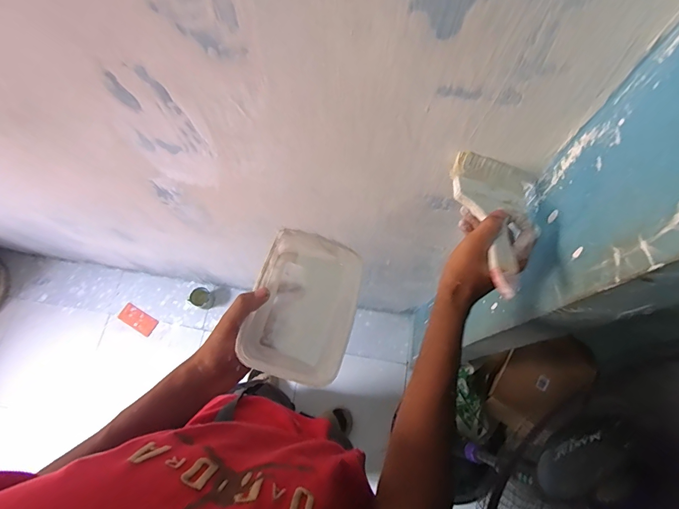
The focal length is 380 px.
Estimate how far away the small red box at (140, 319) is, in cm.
144.9
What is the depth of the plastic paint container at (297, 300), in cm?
44.8
